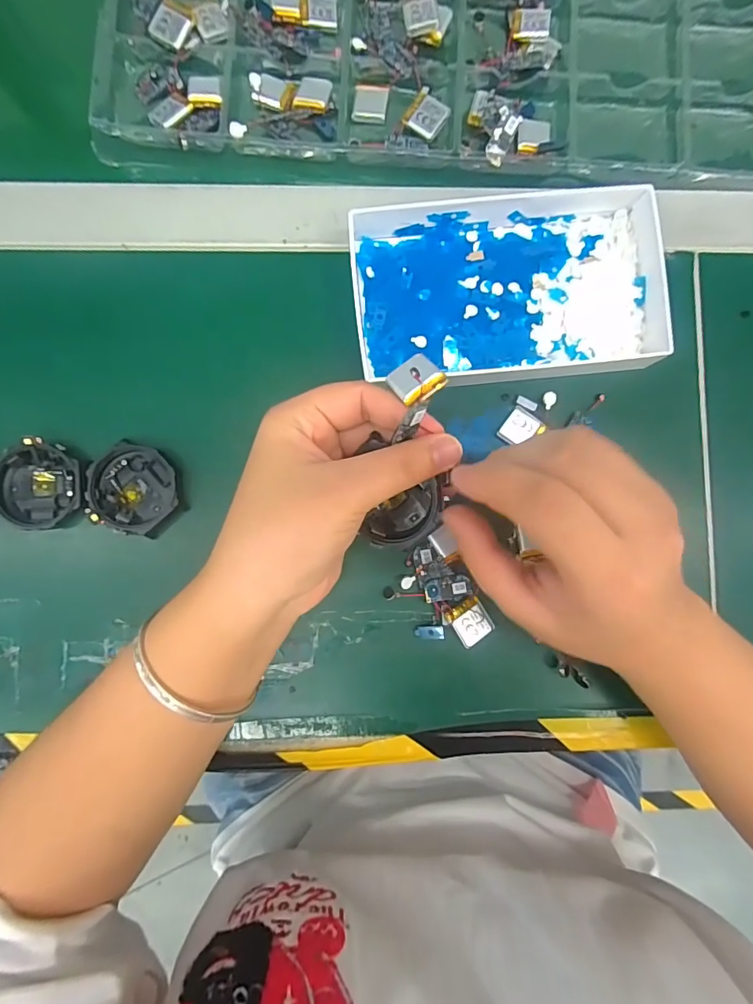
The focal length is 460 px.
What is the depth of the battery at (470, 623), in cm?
26.5
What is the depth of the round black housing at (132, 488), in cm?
26.3
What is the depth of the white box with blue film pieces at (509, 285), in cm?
27.0
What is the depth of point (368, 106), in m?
0.285
